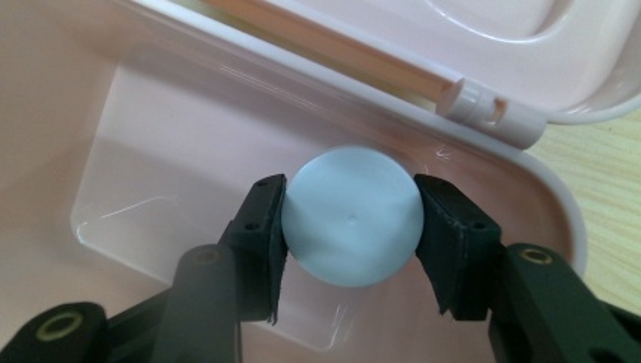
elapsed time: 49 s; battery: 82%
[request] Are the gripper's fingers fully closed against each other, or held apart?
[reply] They are held apart, closed on an object between them.
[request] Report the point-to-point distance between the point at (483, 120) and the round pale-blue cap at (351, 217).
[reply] 41 mm
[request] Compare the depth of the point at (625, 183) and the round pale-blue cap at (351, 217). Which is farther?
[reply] The point at (625, 183)
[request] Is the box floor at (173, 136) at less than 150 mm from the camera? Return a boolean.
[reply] False
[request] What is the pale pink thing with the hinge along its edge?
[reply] It looks like a plastic box with its hinged lid open.
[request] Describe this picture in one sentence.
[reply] A dark gripper holds a round pale-blue object over an open pale pink plastic container that sits on a light wood-grain surface.
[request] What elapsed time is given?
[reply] 49 s
